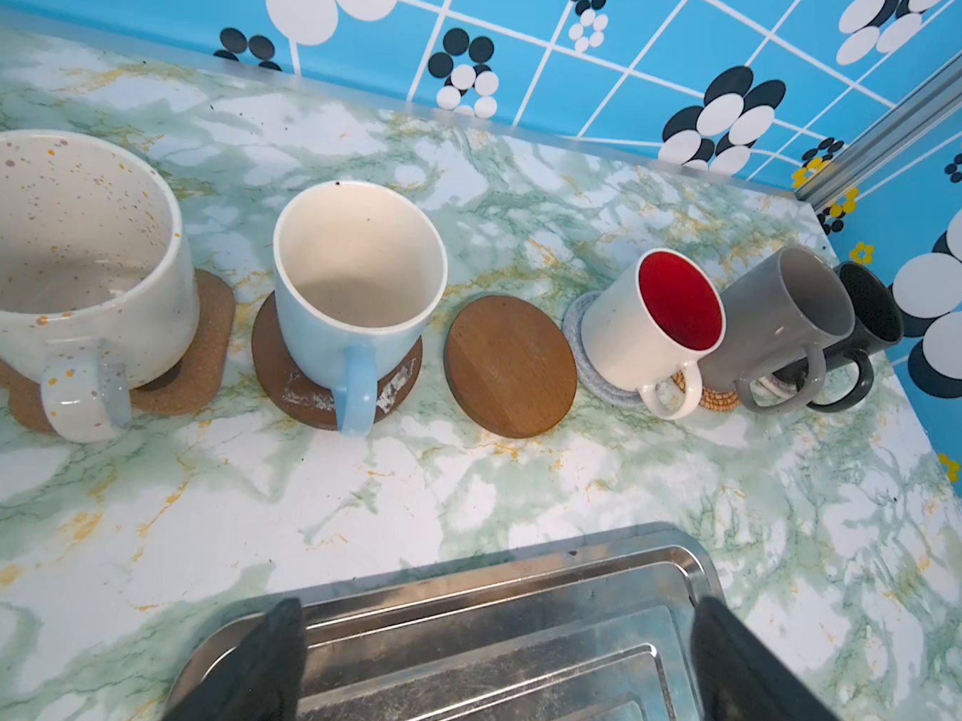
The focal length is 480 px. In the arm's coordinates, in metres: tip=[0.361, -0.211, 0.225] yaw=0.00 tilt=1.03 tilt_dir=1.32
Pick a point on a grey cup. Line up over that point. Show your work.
Grey cup: at (790, 313)
Going straight down, the gripper lands at: (342, 635)
Gap right in the image ≈ 0.279 m
Gap up in the image ≈ 0.194 m
Image right, in the arm's axes = (cos(yaw), sin(yaw)) = (cos(0.00), sin(0.00)) = (1.000, 0.000)
Image up, in the arm's axes = (-sin(yaw), cos(yaw)) = (0.000, 1.000)
Move = gap right × image right + gap up × image up = 0.279 × (1.000, 0.000) + 0.194 × (0.000, 1.000) = (0.279, 0.194) m
Target = tip + move = (0.361, -0.211) + (0.279, 0.194) = (0.640, -0.017) m
Distance to move = √(0.279² + 0.194²) = 0.340 m
Lined up before moving (within 0.02 m)? 0.340 ≥ 0.02, so no
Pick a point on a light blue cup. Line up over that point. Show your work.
Light blue cup: at (361, 260)
Going straight down, the gripper lands at: (342, 635)
Gap right in the image ≈ -0.027 m (as if seen from straight overhead; perspective puts the point's pixel right of the landing spot)
Gap up in the image ≈ 0.179 m
Image right, in the arm's axes = (cos(yaw), sin(yaw)) = (cos(0.00), sin(0.00)) = (1.000, 0.000)
Image up, in the arm's axes = (-sin(yaw), cos(yaw)) = (0.000, 1.000)
Move = gap right × image right + gap up × image up = -0.027 × (1.000, 0.000) + 0.179 × (0.000, 1.000) = (-0.027, 0.179) m
Target = tip + move = (0.361, -0.211) + (-0.027, 0.179) = (0.334, -0.032) m
Distance to move = √((-0.027)² + 0.179²) = 0.181 m
Lined up before moving (within 0.02 m)? 0.181 ≥ 0.02, so no
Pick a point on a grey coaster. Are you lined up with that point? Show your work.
Grey coaster: at (625, 399)
Going straight down, the gripper lands at: (342, 635)
Gap right in the image ≈ 0.206 m
Gap up in the image ≈ 0.162 m
Image right, in the arm's axes = (cos(yaw), sin(yaw)) = (cos(0.00), sin(0.00)) = (1.000, 0.000)
Image up, in the arm's axes = (-sin(yaw), cos(yaw)) = (0.000, 1.000)
Move = gap right × image right + gap up × image up = 0.206 × (1.000, 0.000) + 0.162 × (0.000, 1.000) = (0.206, 0.162) m
Target = tip + move = (0.361, -0.211) + (0.206, 0.162) = (0.567, -0.049) m
Distance to move = √(0.206² + 0.162²) = 0.262 m
Lined up (within 0.02 m)? 0.262 ≥ 0.02, so no
